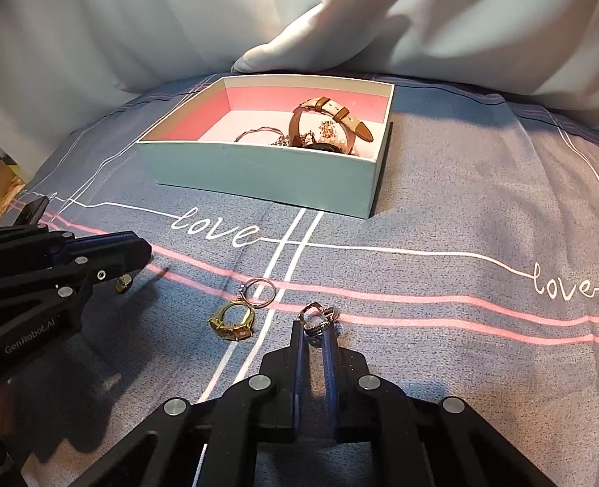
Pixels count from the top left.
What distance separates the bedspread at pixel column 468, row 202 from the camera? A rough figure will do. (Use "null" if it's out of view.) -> It's roughly 17 centimeters from the lens.
